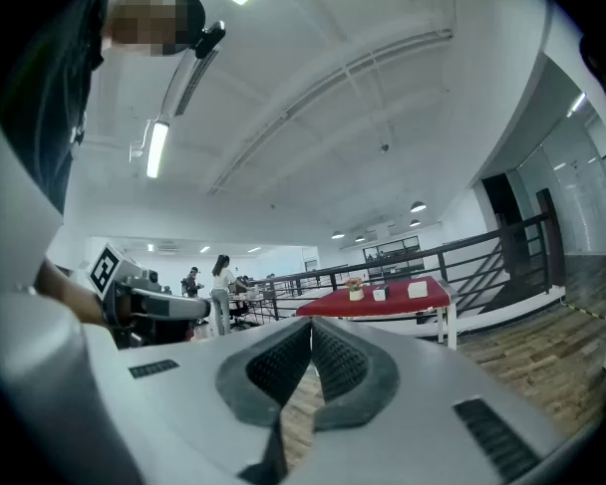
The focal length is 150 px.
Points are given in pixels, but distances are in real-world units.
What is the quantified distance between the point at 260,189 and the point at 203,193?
162.9cm

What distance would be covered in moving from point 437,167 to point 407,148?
1.468 metres

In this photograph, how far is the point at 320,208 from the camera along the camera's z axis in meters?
6.047

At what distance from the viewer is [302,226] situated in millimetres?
5915

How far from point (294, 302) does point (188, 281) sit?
353.0 cm

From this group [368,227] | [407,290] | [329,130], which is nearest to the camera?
[407,290]

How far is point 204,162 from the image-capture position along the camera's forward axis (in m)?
2.730

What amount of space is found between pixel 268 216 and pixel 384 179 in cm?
416.6

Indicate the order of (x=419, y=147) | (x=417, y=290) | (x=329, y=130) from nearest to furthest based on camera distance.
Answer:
1. (x=417, y=290)
2. (x=329, y=130)
3. (x=419, y=147)

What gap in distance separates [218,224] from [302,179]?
2717 mm

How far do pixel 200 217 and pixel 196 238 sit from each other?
0.577m

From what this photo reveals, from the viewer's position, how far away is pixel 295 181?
4.229m

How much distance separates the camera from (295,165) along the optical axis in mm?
3586

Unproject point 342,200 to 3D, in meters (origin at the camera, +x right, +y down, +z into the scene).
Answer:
(1.535, -1.646, 5.622)

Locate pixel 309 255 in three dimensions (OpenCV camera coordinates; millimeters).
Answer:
(259, 521, 5979)

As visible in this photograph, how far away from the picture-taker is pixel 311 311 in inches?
48.96

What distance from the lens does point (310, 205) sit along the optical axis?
5.684m

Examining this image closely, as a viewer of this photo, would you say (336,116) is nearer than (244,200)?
Yes

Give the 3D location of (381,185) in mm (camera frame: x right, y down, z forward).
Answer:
(2816, -2068, 4829)

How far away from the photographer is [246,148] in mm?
2510

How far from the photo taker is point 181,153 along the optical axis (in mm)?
2315

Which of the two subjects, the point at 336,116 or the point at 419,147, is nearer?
the point at 336,116

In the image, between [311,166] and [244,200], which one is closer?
[311,166]
